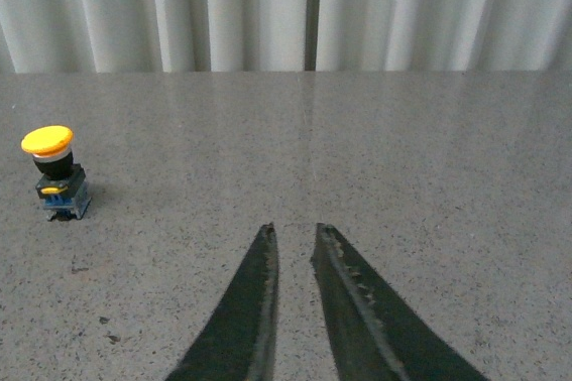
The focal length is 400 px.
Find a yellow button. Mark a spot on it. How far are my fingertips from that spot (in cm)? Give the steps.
Where the fingertips would meet: pixel (281, 236), depth ≈ 10.0 cm
Yellow button: pixel (45, 141), depth ≈ 31.5 cm
Ahead = object depth - fingertip depth = 31.5 - 10.0 = 21.5 cm
Right of the fingertips ≈ -16.9 cm
Down from the fingertips ≈ -2.6 cm
Total distance = √(ahead² + right² + down²) = √(21.5² + (-16.9)² + (-2.6)²) = 27.5 cm
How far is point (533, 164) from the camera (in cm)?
42.6
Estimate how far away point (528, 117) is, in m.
0.524
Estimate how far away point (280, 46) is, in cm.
68.7
